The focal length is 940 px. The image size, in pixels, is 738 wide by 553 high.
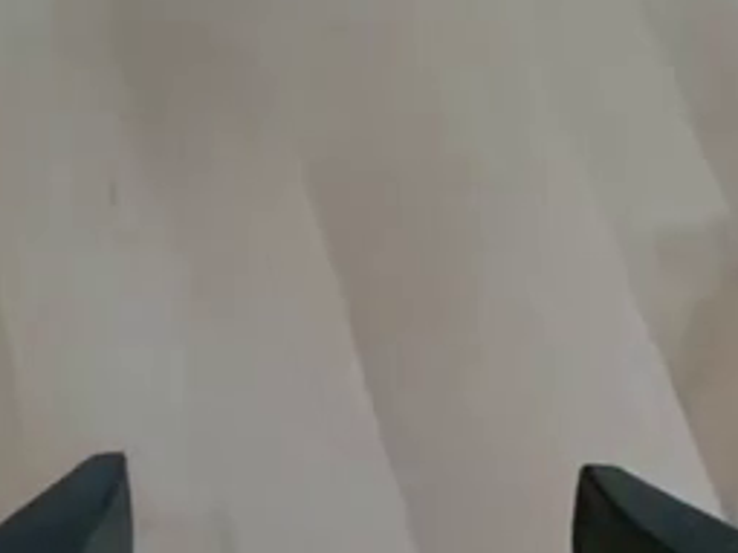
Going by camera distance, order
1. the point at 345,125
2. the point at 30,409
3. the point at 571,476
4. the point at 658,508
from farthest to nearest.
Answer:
the point at 345,125, the point at 571,476, the point at 30,409, the point at 658,508

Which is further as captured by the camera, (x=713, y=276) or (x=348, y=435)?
(x=713, y=276)

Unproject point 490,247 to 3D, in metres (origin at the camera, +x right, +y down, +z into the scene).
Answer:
(0.037, -0.009, 0.299)

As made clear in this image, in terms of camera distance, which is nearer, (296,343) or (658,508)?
(658,508)

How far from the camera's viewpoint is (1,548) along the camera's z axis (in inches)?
2.93

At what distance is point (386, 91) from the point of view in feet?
1.032

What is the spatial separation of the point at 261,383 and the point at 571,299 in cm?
10.2

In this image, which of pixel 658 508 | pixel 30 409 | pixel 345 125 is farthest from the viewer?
pixel 345 125

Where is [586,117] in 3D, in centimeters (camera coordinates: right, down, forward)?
(7.3, -5.3, 33.0)

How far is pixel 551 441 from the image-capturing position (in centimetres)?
27.6

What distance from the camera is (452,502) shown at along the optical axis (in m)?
0.261

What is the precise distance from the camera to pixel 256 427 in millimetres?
257

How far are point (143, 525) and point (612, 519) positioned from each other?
0.168 meters

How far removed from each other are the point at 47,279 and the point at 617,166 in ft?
0.619

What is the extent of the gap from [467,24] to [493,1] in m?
0.016

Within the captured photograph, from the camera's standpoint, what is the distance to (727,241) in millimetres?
323

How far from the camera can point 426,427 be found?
269mm

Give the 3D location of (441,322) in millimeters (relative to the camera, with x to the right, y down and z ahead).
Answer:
(21, 14, 284)

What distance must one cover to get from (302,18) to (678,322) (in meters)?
0.157

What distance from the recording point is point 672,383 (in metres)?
0.295

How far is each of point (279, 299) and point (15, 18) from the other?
4.82 inches

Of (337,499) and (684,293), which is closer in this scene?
(337,499)

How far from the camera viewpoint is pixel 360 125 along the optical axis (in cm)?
30.7
